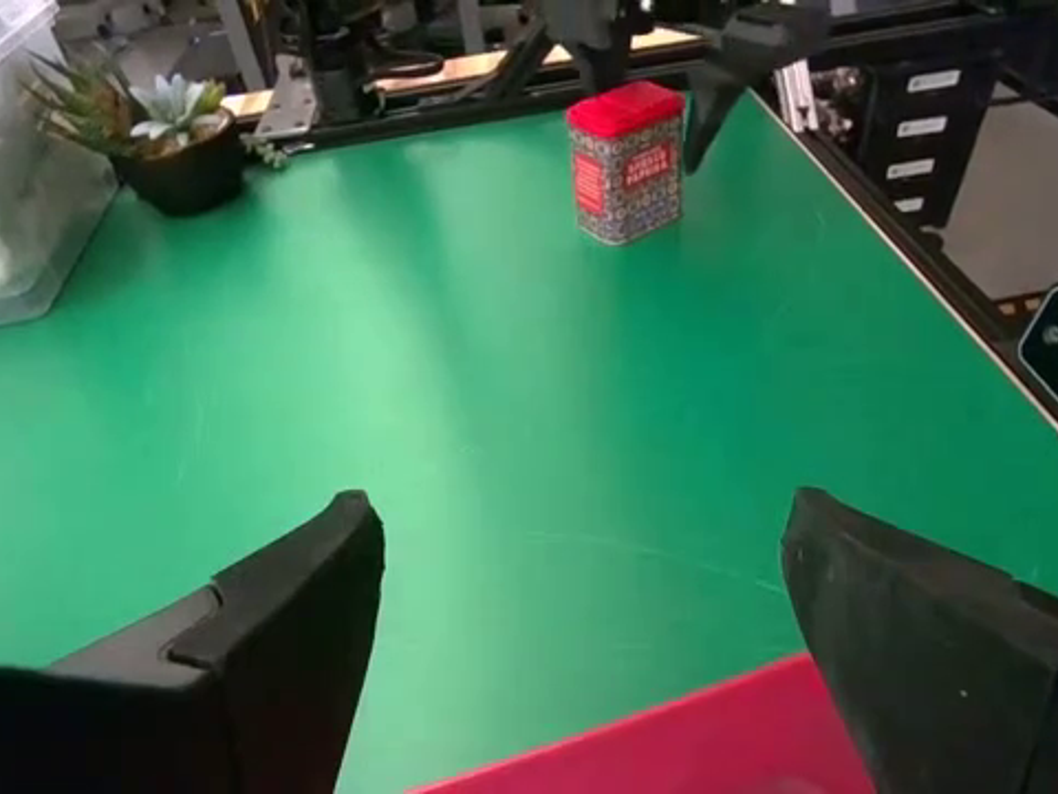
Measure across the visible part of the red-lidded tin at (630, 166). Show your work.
Actual size ≈ 9.7 cm
Endpoints: (624, 84), (637, 238)
Size in pixels = √((637 − 624)² + (238 − 84)²) = 155 px
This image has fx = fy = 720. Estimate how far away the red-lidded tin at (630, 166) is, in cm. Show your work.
Depth = focal length × actual size ÷ size in pixels = 720 × 9.7 ÷ 155 = 45.1 cm
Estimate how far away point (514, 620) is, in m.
0.294
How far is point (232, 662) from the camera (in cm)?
6.1
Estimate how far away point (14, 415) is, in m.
0.433
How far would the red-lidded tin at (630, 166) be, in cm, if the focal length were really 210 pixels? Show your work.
Depth = focal length × actual size ÷ size in pixels = 210 × 9.7 ÷ 155 = 13.1 cm
